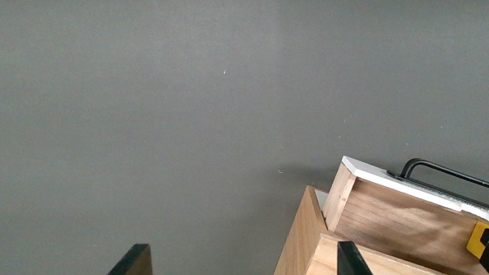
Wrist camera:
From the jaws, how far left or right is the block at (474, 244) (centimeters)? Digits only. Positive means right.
31.1
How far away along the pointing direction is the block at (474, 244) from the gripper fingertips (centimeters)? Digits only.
28.3
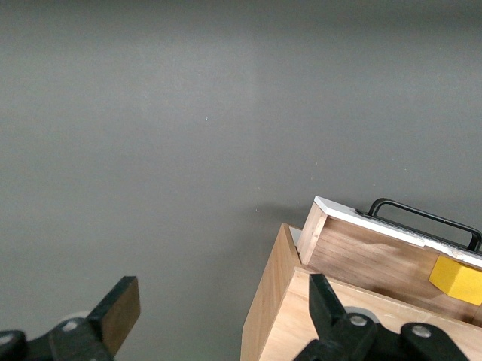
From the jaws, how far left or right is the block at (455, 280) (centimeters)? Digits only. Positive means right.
32.2
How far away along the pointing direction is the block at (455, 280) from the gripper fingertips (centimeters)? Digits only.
25.5
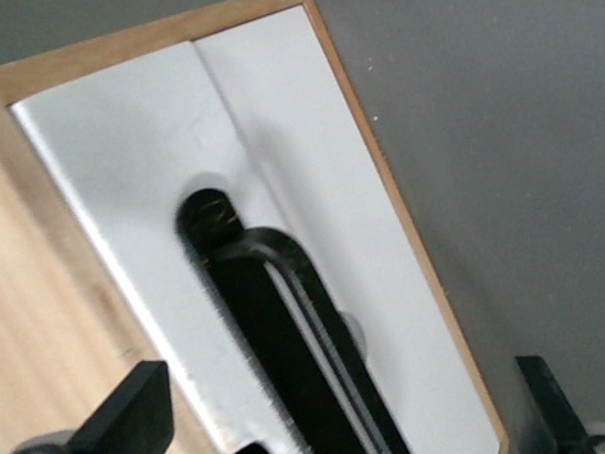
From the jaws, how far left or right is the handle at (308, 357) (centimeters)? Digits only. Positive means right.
-1.8
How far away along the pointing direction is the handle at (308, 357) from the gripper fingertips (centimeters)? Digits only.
6.0
